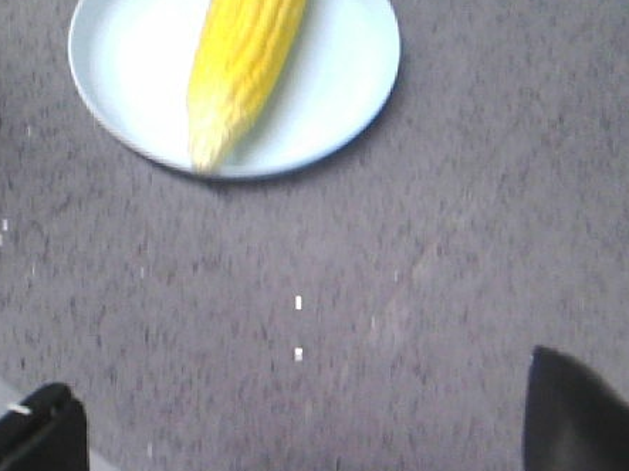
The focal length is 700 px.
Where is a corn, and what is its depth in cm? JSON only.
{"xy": [256, 9], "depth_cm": 36.5}
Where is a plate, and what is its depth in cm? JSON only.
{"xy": [142, 6], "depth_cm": 42.1}
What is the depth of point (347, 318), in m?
0.343
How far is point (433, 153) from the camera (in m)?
0.390
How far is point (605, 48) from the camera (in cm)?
43.2
